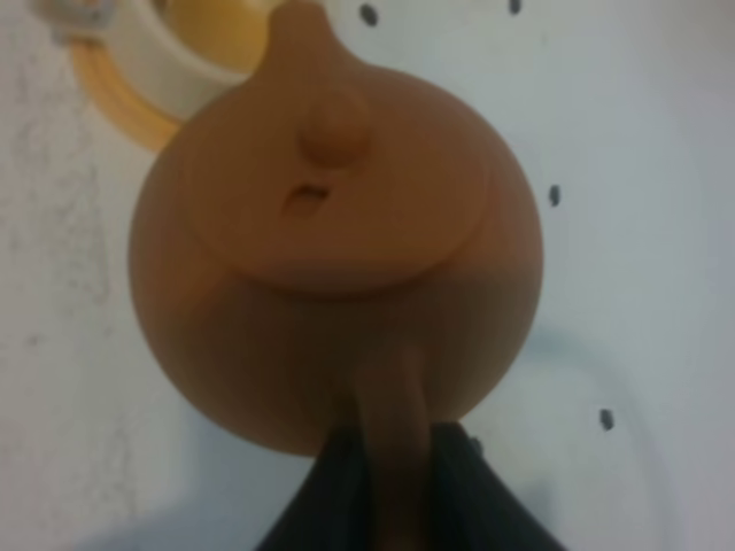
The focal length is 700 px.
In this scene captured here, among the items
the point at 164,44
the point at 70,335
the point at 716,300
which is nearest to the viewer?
the point at 164,44

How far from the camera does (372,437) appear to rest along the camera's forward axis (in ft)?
0.33

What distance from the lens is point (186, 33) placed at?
0.19m

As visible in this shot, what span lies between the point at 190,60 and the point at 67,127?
0.153 feet

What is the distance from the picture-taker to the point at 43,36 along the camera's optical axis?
0.19m

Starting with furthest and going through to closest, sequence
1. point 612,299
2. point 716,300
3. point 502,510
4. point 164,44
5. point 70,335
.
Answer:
point 716,300, point 612,299, point 70,335, point 164,44, point 502,510

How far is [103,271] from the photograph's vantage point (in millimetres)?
191

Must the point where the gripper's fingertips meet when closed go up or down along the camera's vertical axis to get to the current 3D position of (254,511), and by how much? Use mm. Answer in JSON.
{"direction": "down", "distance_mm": 39}

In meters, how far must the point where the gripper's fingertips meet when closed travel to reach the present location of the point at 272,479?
0.10

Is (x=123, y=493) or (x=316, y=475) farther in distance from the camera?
(x=123, y=493)

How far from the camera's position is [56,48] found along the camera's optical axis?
19.0 centimetres

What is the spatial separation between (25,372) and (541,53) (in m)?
0.23

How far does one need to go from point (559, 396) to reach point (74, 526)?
0.584ft

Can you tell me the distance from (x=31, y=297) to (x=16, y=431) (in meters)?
0.03

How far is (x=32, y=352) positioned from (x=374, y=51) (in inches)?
5.81

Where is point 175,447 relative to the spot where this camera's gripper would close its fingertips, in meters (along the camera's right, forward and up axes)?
(-0.057, 0.076, -0.017)

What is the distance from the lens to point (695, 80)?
343mm

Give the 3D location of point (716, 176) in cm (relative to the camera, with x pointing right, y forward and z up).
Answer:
(16.8, 34.4, 4.9)

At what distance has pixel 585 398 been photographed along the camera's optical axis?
0.28 metres

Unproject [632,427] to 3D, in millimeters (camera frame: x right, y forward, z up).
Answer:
(109, 295, -63)

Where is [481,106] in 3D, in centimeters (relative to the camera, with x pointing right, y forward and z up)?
(4.3, 27.0, 6.6)

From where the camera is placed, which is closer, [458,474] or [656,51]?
[458,474]

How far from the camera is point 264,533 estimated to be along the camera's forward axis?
207 mm

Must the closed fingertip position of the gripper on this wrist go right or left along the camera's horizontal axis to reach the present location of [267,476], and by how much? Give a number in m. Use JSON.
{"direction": "left", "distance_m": 0.033}

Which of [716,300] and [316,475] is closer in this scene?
[316,475]

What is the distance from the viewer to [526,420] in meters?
0.27

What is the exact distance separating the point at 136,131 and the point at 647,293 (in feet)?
0.73
